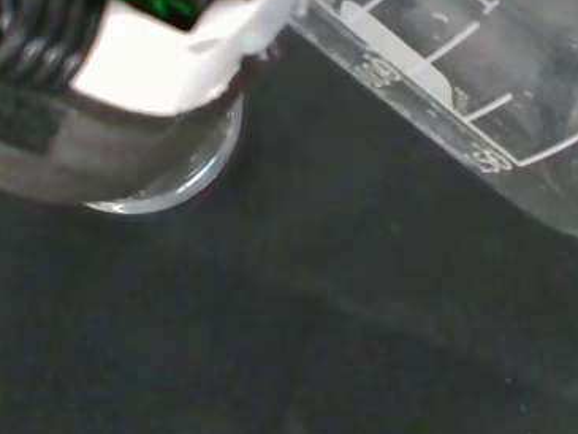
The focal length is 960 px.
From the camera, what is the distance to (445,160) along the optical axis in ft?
0.912

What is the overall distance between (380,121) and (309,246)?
0.043 m

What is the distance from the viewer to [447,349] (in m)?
0.262

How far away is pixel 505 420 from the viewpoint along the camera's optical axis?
256 millimetres

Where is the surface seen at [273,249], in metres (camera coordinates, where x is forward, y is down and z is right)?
(0.275, 0.009, -0.005)

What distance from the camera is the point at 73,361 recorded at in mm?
271

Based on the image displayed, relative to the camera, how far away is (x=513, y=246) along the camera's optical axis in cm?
26.9

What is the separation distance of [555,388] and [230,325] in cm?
9.0

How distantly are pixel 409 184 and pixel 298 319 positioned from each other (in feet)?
0.165

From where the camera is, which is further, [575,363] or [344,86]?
[344,86]

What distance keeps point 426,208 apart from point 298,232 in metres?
0.037

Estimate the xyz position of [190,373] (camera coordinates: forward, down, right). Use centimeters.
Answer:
(26.7, 4.3, -2.7)

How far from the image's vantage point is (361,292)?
10.60 inches

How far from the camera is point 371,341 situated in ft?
0.869

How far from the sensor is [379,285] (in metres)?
0.269

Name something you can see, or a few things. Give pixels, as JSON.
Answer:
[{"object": "held beaker", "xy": [566, 40]}]
